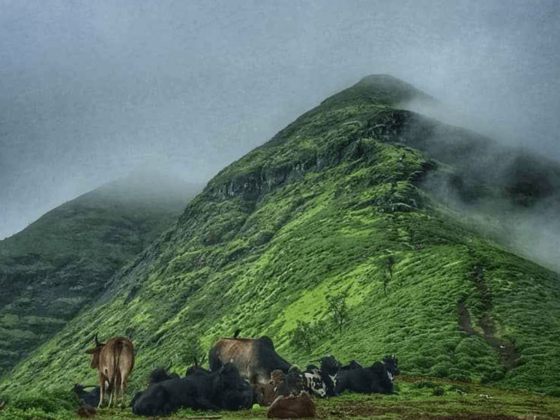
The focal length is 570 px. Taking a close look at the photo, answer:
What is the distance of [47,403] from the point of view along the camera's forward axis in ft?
76.2

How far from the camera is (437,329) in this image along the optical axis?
64500 millimetres

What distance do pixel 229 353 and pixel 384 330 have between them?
125 ft

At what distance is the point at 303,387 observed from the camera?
96.6 ft

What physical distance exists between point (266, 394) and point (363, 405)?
4.88 m

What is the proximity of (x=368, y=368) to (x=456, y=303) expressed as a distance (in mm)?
43836

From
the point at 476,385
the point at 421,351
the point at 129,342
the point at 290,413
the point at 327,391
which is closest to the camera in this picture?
the point at 290,413

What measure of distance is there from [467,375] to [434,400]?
60.4 feet

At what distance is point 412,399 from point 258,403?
869 cm

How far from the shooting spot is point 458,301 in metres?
75.9

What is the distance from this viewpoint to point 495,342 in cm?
6078

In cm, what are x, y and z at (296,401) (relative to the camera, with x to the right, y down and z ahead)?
(64, 756, 2275)

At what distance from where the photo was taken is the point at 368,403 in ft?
94.5

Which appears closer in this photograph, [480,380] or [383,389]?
[383,389]

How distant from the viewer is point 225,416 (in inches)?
905

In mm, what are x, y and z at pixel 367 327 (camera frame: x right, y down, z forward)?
(11600, 15644, 77464)

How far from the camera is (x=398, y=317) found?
7477 cm

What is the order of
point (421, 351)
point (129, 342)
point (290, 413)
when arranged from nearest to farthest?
point (290, 413) < point (129, 342) < point (421, 351)

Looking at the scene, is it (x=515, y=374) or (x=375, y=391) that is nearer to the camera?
(x=375, y=391)

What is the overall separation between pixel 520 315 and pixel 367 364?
2641cm

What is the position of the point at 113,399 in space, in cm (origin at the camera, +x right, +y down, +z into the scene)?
(-778, 888, 2646)

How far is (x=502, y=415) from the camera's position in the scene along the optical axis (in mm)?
24408

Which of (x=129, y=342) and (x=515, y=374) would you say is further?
(x=515, y=374)
